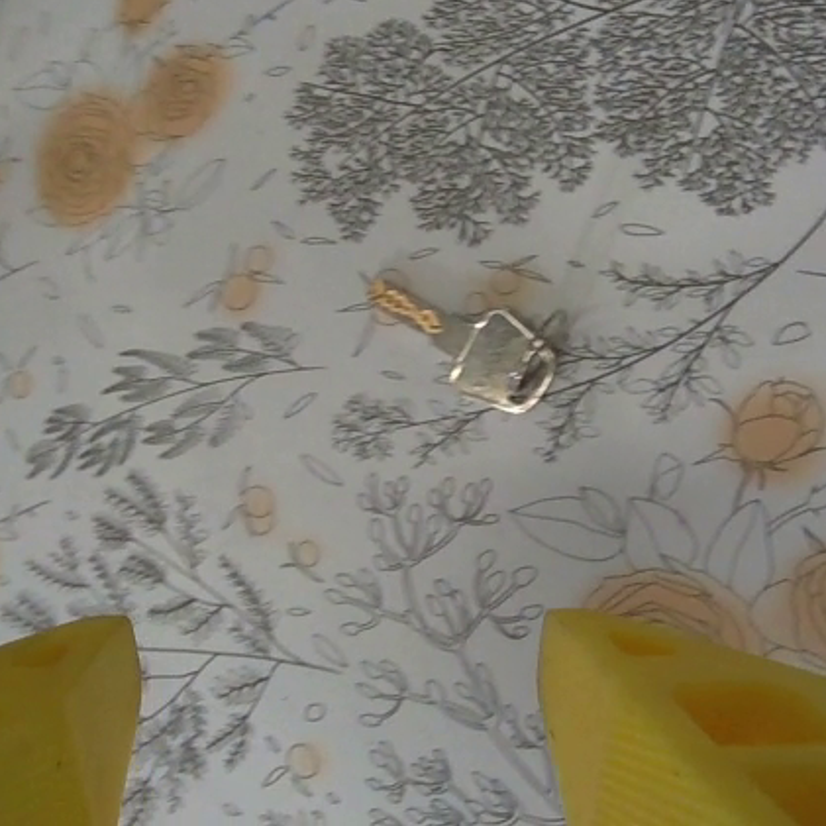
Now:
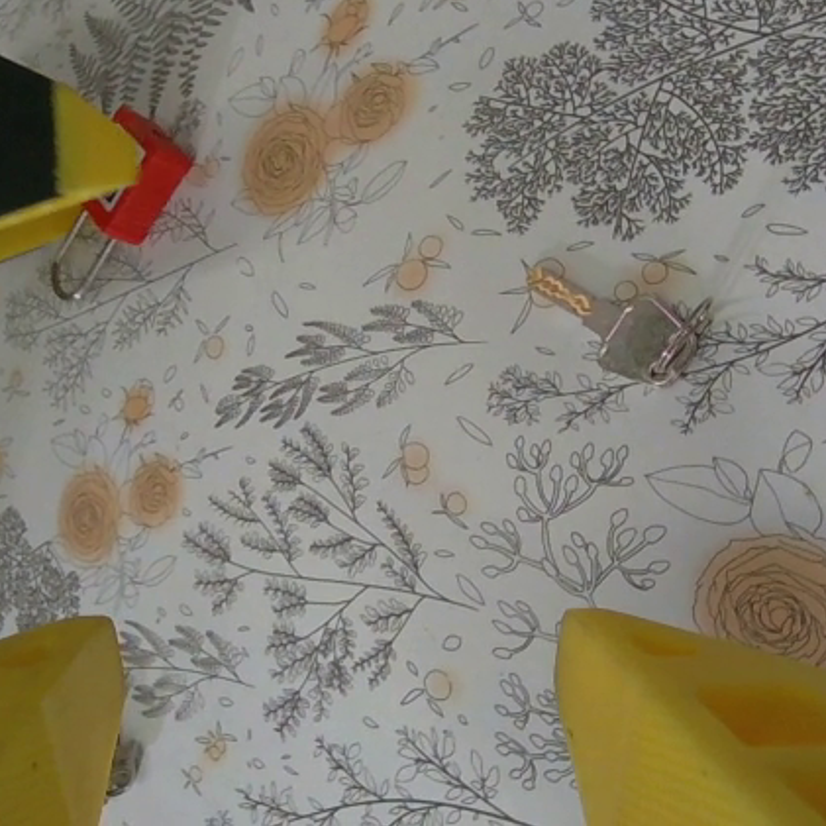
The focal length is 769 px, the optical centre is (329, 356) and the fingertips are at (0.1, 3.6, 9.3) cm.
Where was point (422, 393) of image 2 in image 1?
[261, 429]
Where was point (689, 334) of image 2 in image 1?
[546, 350]
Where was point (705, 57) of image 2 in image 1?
[544, 37]
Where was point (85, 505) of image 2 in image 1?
out of view
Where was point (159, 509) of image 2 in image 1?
out of view
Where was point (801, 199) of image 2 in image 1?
[654, 195]
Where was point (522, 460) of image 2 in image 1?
[377, 500]
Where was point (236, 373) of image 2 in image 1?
[47, 414]
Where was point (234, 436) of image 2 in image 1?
[50, 488]
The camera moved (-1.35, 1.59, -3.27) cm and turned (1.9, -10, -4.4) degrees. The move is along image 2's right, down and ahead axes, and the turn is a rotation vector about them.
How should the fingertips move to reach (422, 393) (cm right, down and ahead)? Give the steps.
In image 1: (261, 429)
Lens distortion: small
With the camera's turn undone = (261, 429) rotated by (-1.9, 10, 4.4) degrees = (389, 455)
Disparity in y = 455 - 393 = 62 px
Pixels from centre = 455 - 356 = 99 px
Depth = (focal length × move down - pixels from centre × move ahead) / disparity = (769 × 1.59 - 99 × (-3.27)) / 62 = (1222.71 - (-323.73)) / 62 = 1546.44 / 62 = 24.9 cm
Right of the camera = (x - centre x) × depth / focal length = (422 - 329) × 24.9 / 769 = 3.0 cm
Down from the camera = (y - centre y) × depth / focal length = (393 - 356) × 24.9 / 769 = 1.2 cm
Offset = (right, down, depth) - fingertips = (3.0, 1.2, 24.9) - (0.1, 3.6, 9.3) = (2.9, -2.4, 15.6) cm
Between the fingers? no
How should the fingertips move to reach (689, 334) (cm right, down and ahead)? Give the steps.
In image 1: (546, 350)
Lens distortion: small
With the camera's turn undone = (546, 350) rotated by (-1.9, 10, 4.4) degrees = (699, 399)
Disparity in y = 399 - 334 = 65 px
Pixels from centre = 399 - 356 = 43 px
Depth = (focal length × move down - pixels from centre × move ahead) / disparity = (769 × 1.59 - 43 × (-3.27)) / 65 = (1222.71 - (-140.61)) / 65 = 1363.32 / 65 = 21.0 cm
Right of the camera = (x - centre x) × depth / focal length = (689 - 329) × 21.0 / 769 = 9.8 cm
Down from the camera = (y - centre y) × depth / focal length = (334 - 356) × 21.0 / 769 = -0.6 cm
Offset = (right, down, depth) - fingertips = (9.8, -0.6, 21.0) - (0.1, 3.6, 9.3) = (9.7, -4.2, 11.7) cm
Between the fingers? no
